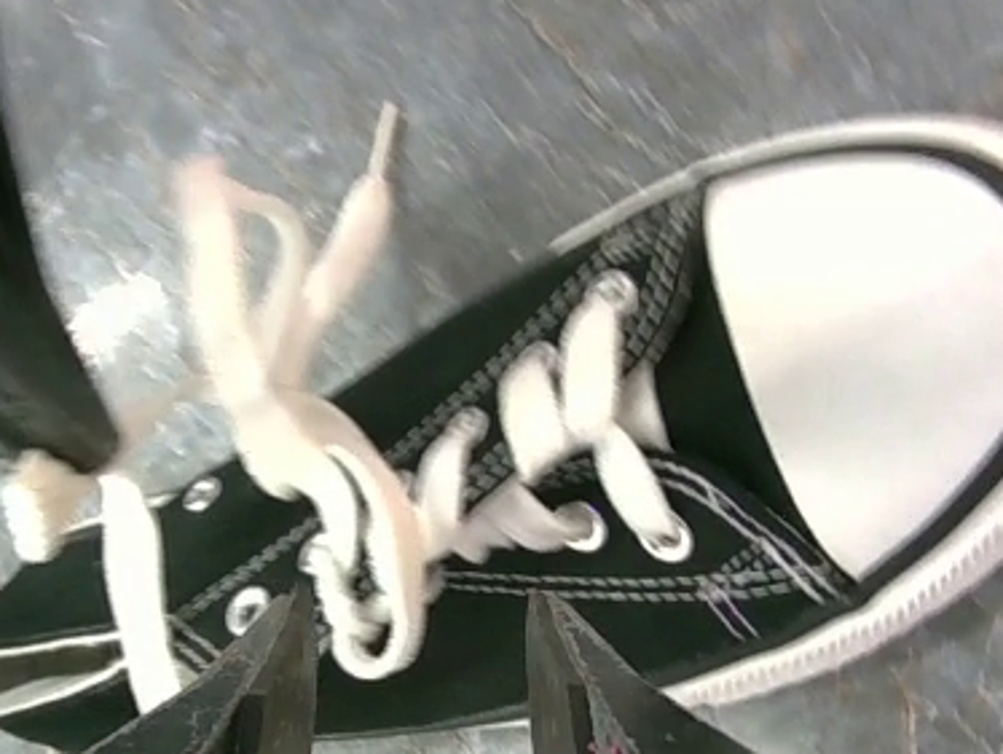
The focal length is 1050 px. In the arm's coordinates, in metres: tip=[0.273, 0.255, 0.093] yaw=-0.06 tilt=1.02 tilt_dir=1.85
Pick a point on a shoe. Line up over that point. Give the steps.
Shoe: at (843, 342)
Going straight down, the gripper lands at: (611, 597)
Gap right in the picture: about 0.053 m
Gap up in the picture: about 0.041 m
Picture right, in the arm's axes = (cos(yaw), sin(yaw)) = (cos(-0.06), sin(-0.06)) = (0.998, -0.060)
Picture up, in the arm's axes = (-sin(yaw), cos(yaw)) = (0.060, 0.998)
Move = gap right * picture right + gap up * picture up = 0.053 * (0.998, -0.060) + 0.041 * (0.060, 0.998) = (0.055, 0.038) m
Target = tip + move = (0.273, 0.255) + (0.055, 0.038) = (0.328, 0.293) m
Distance to move = sqrt(0.055^2 + 0.038^2) = 0.067 m
Lined up before moving (within 0.02 m)? 0.067 >= 0.02, so no
